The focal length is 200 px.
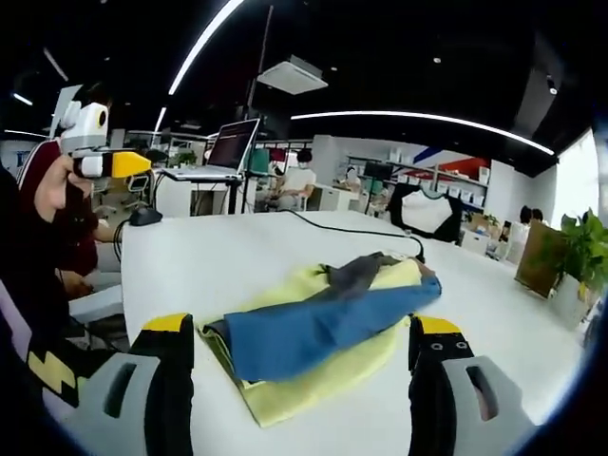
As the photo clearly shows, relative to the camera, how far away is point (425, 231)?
3.165 ft

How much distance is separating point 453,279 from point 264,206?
239.7 centimetres

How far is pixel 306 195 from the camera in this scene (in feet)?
8.78

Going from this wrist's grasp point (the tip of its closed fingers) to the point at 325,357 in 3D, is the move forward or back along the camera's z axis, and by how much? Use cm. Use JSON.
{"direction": "forward", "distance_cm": 2.2}

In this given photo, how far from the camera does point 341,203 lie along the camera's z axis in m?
3.66

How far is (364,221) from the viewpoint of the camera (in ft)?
3.06

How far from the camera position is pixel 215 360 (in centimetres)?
13.4

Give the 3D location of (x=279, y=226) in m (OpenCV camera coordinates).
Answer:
(-0.065, -0.002, 0.589)

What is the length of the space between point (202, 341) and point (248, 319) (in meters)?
0.05

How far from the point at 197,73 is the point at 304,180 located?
10.286 ft

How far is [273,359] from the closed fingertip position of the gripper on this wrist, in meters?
0.06

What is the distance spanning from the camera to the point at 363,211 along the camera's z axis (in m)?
4.18

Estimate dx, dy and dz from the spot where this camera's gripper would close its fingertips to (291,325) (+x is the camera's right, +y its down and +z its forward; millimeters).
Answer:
(-22, 41, 52)

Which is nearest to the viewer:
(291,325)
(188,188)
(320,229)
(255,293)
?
(291,325)

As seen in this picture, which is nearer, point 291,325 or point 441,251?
point 291,325

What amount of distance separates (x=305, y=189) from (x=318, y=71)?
6.633ft

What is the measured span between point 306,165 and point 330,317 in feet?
8.81

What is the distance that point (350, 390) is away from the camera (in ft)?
0.40

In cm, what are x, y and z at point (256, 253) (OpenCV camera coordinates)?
(-8.9, 5.0, 38.2)

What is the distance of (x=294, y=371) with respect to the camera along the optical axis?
0.13 meters

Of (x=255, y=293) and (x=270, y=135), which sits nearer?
(x=255, y=293)

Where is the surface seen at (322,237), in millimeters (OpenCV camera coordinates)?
(58, 27, 563)

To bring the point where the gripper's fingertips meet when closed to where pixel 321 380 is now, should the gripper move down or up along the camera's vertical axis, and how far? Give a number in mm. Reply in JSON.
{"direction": "down", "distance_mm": 72}

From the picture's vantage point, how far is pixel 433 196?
100.7 centimetres

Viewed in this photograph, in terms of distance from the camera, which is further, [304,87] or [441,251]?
[304,87]

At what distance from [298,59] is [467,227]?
3524mm

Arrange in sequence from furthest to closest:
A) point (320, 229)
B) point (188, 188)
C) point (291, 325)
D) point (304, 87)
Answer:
1. point (304, 87)
2. point (188, 188)
3. point (320, 229)
4. point (291, 325)
